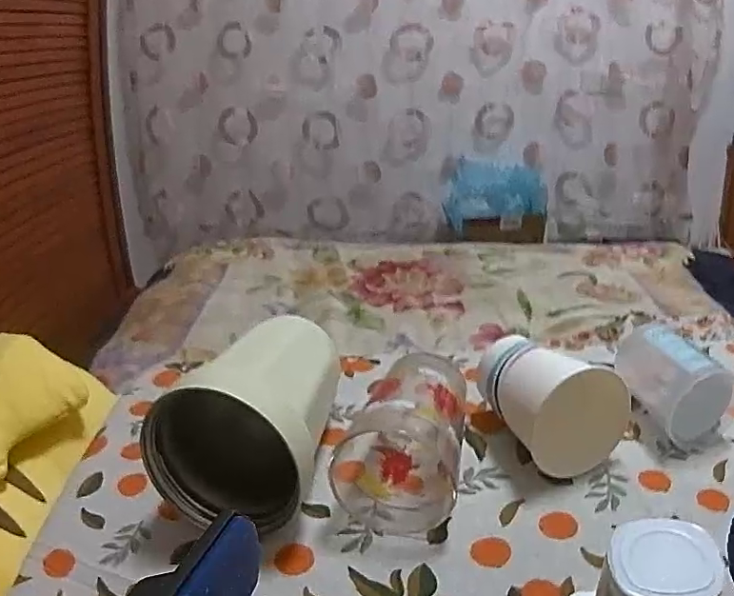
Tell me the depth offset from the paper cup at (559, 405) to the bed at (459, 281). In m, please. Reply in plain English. Approximately 1.03 m.
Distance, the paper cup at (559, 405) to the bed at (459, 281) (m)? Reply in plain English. I get 1.04 m.
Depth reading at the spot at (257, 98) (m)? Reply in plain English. About 2.10 m from the camera.
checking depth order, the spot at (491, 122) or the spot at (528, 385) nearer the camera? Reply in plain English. The spot at (528, 385) is in front.
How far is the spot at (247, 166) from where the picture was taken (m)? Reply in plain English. 2.20 m from the camera.
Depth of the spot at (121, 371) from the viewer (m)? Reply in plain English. The depth is 0.90 m.
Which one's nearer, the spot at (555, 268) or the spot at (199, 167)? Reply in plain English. The spot at (555, 268) is nearer.
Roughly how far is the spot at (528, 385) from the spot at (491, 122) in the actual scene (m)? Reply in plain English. Estimated: 1.96 m.
